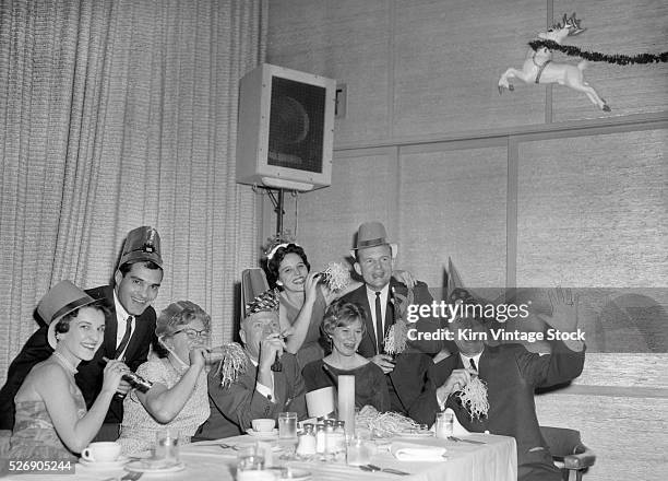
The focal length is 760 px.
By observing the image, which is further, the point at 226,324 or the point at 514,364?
the point at 226,324

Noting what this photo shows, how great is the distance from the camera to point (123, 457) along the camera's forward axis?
6.92ft

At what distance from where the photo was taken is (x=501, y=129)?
182 inches

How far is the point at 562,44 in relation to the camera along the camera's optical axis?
177 inches

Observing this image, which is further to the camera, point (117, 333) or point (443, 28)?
point (443, 28)

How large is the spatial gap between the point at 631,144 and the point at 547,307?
42.1 inches

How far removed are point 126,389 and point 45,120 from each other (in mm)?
1567

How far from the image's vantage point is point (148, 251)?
3.40 meters

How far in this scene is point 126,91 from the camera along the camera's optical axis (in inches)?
168

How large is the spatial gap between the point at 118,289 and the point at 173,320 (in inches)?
18.8

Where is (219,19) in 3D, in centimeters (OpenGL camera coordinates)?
(-76, 146, -504)

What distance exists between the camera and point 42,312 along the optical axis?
2.59 m

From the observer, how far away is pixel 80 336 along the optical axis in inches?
97.9

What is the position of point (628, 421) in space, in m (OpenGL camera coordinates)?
(1.62, -1.00, -4.19)

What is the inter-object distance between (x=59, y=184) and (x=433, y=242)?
7.44 feet

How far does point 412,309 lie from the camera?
3.92 m

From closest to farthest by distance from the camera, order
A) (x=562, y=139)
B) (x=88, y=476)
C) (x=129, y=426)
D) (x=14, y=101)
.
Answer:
(x=88, y=476) < (x=129, y=426) < (x=14, y=101) < (x=562, y=139)

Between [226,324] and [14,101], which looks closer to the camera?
[14,101]

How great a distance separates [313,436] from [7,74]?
95.2 inches

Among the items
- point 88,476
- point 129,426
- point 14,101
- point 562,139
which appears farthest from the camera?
point 562,139

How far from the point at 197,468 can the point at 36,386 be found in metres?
0.63

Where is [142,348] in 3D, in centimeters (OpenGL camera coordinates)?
(-89, -50, -354)

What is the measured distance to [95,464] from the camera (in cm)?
202
